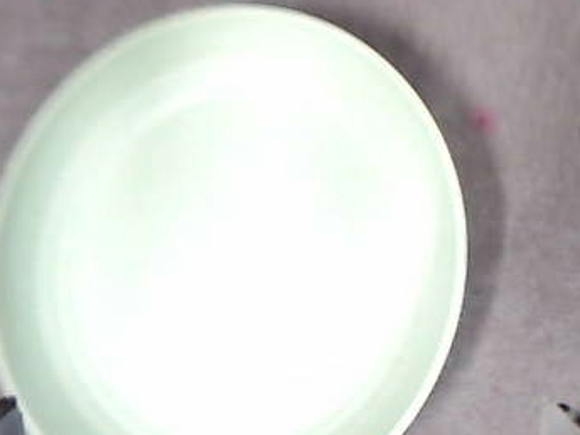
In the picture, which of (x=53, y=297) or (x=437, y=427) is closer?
(x=437, y=427)

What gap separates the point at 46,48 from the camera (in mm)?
366

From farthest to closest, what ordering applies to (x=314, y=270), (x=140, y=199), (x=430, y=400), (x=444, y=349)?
(x=140, y=199)
(x=314, y=270)
(x=430, y=400)
(x=444, y=349)

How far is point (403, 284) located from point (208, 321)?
0.272ft

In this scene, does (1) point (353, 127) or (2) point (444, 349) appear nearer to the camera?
(2) point (444, 349)

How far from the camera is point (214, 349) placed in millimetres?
309

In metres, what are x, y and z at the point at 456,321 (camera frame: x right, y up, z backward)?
(0.057, -0.036, -0.259)

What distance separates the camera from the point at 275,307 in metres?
0.304

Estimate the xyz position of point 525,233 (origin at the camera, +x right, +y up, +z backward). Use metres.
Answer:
(0.086, -0.006, -0.278)

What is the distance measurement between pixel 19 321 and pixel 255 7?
0.170 metres

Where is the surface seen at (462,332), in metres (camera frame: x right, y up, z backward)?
(0.064, -0.043, -0.279)

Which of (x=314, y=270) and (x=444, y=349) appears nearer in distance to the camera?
(x=444, y=349)

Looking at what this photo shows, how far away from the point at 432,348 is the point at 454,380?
23 millimetres

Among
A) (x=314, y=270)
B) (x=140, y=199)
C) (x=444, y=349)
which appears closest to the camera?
(x=444, y=349)

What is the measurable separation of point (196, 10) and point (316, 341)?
0.141 m

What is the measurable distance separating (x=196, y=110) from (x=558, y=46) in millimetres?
148

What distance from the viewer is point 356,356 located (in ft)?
0.950

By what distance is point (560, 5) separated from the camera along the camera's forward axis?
0.289 m

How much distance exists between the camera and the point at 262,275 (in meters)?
0.308

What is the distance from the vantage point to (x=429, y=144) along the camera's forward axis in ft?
0.904

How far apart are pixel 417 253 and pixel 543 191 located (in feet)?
0.167

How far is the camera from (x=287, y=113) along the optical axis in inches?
12.53

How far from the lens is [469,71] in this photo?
0.972 feet
